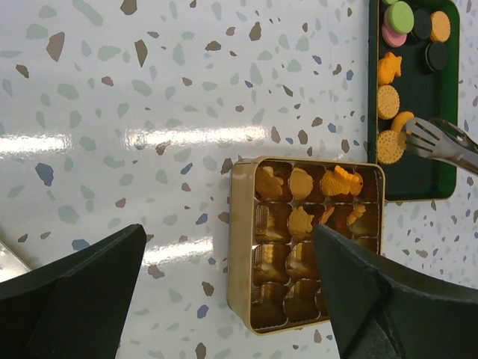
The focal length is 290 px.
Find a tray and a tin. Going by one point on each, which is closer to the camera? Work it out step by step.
Tray: at (422, 168), depth ≈ 46.6 cm
Tin: at (240, 247), depth ≈ 30.3 cm
Comparison: 30.3 < 46.6
Closer to the camera: tin
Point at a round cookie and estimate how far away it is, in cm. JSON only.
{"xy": [390, 146], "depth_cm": 40.8}
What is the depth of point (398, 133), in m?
0.408
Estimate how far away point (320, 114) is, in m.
0.383
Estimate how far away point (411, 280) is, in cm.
7.7
